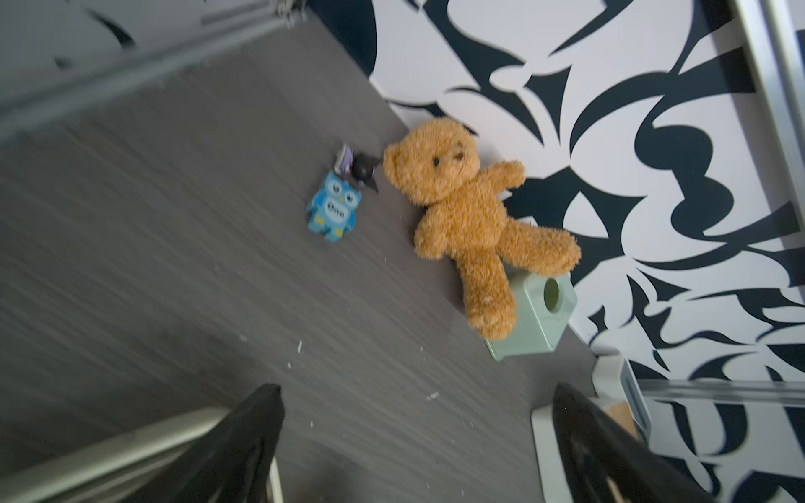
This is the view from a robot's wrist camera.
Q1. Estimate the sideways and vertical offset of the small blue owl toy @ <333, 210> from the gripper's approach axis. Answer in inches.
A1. Left: 3.5 in, then down: 1.1 in

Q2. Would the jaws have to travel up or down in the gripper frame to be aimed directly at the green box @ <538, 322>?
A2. Down

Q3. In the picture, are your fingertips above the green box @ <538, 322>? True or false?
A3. False

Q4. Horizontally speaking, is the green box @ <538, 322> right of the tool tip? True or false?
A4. True

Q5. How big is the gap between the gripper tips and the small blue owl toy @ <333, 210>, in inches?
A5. 10.2 in

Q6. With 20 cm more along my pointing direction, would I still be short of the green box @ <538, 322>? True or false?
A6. True

